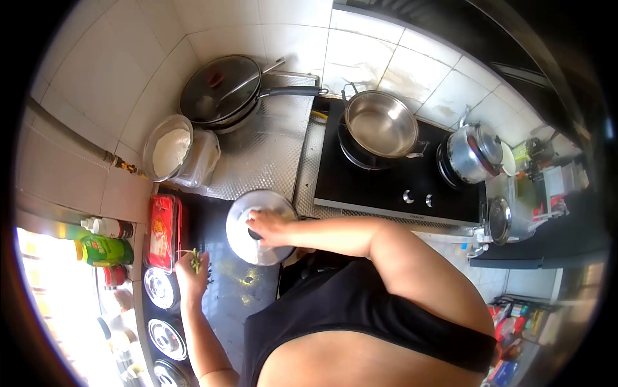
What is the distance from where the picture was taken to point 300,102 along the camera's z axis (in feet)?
2.20

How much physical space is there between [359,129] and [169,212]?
640 millimetres

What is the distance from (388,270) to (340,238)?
13.4 cm

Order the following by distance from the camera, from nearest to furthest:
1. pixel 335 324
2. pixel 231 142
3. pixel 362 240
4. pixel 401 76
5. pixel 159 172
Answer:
pixel 335 324
pixel 362 240
pixel 159 172
pixel 401 76
pixel 231 142

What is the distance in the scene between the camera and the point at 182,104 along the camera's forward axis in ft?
1.58

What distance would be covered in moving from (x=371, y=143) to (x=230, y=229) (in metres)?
0.51

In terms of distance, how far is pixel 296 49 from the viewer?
0.51 meters

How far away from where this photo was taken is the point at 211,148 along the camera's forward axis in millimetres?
517

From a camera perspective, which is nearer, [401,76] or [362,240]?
[362,240]

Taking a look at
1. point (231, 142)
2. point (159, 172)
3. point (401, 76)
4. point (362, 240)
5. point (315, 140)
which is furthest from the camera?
point (315, 140)

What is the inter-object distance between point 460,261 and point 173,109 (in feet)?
7.19

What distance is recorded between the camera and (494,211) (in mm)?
631

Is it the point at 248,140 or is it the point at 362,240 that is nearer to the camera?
the point at 362,240

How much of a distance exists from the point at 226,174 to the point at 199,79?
0.35m

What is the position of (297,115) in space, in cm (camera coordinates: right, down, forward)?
(-6.7, -25.4, 65.9)

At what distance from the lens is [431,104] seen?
63.4 centimetres

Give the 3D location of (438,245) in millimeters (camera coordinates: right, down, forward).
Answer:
(997, 465, 1351)

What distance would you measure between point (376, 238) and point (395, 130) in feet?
1.48

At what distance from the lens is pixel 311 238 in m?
0.40

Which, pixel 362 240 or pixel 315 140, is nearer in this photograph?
pixel 362 240

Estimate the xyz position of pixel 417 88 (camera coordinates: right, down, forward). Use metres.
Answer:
(0.363, -0.359, 0.579)

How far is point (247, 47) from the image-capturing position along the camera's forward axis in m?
0.51

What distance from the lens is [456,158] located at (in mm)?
579
